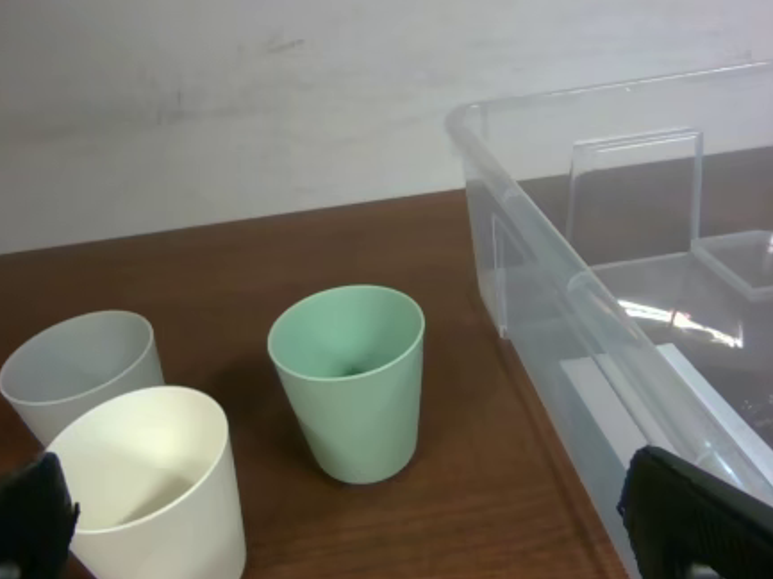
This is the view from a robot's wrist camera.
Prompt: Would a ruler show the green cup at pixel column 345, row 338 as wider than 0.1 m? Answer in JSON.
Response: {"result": false}

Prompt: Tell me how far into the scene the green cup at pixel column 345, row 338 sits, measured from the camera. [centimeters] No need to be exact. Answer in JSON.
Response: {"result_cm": 33}

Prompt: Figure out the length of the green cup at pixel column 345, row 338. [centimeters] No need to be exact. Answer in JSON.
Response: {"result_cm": 10}

